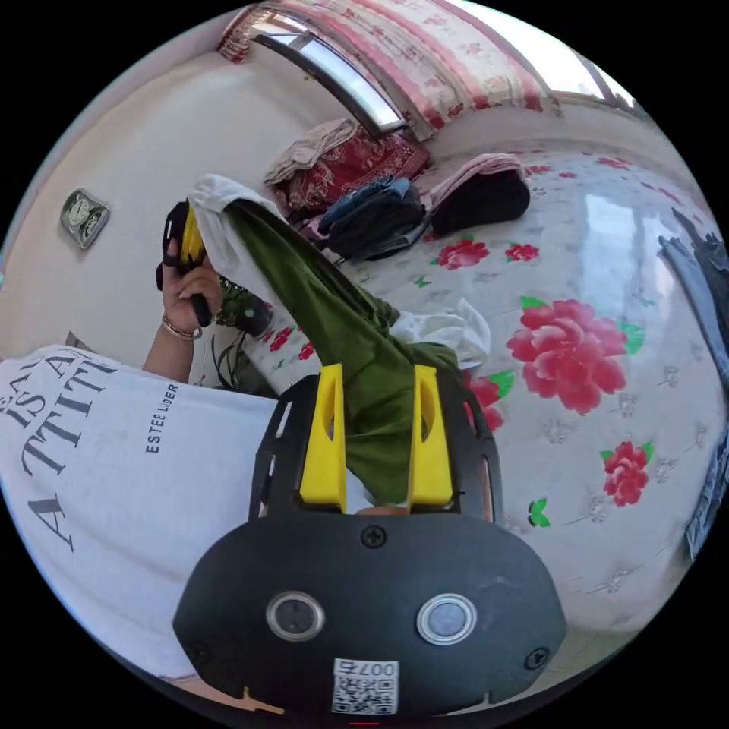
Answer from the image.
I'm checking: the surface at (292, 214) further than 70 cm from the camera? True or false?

True.

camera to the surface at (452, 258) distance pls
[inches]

Depth: 21 in.

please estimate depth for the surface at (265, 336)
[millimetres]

Estimated at 1066 mm.

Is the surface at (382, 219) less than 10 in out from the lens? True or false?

False.

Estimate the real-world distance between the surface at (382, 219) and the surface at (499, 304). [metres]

~0.52 m

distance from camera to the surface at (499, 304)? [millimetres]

Close to 369 mm.

